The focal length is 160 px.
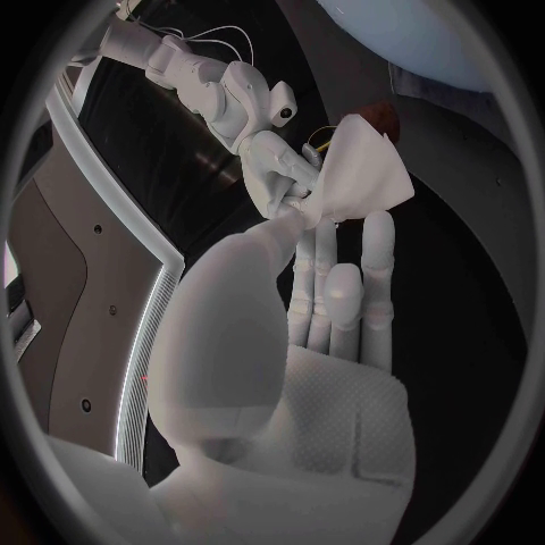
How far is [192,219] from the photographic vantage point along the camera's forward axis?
1310 millimetres

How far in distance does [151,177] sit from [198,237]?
64.8 cm

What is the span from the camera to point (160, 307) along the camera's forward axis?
1.187 m

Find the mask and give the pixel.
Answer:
[359,170]

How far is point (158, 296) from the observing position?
1188 millimetres

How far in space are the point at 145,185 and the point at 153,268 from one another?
613 mm

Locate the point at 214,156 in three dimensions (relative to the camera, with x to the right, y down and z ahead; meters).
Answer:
(-0.448, -0.704, 0.982)

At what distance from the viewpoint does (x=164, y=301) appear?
122.6 centimetres

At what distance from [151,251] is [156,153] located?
2.312 feet

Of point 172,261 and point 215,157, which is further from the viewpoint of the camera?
point 172,261

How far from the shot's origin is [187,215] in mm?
1277

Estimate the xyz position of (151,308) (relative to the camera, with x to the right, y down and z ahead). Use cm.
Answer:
(-108.3, 24.6, 110.5)

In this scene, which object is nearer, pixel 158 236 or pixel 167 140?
pixel 167 140

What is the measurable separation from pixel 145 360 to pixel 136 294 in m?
0.446

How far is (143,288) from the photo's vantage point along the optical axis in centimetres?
106.8

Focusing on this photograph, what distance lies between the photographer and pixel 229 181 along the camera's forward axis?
1.137m

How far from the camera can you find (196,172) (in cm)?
103.9
